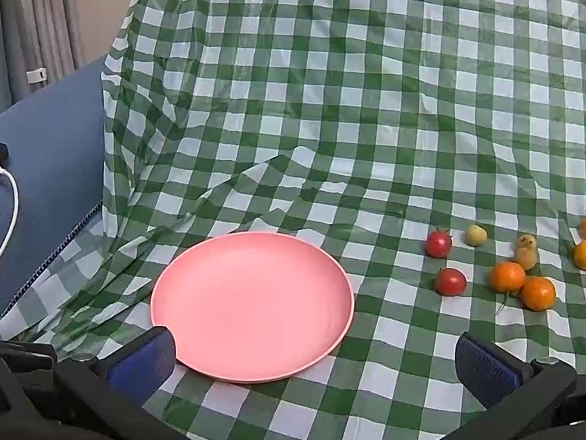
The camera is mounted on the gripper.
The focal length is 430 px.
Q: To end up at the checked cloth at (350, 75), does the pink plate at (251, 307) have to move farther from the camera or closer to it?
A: farther
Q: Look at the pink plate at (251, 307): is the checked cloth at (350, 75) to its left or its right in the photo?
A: right
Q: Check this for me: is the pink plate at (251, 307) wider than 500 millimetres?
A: no
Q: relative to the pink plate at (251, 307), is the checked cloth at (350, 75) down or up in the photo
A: up
